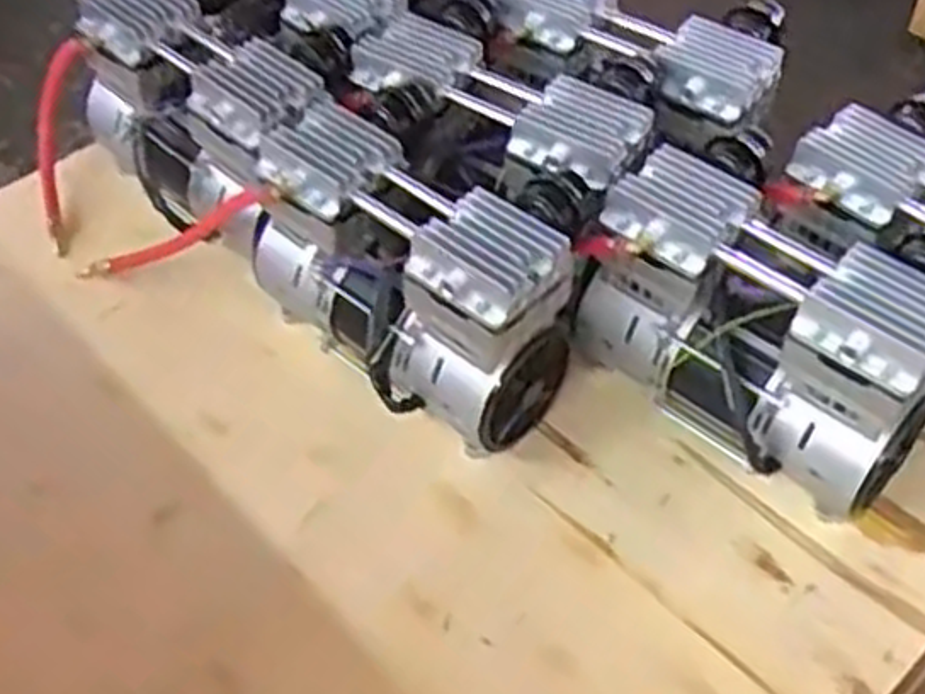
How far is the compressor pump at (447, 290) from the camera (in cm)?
102.8
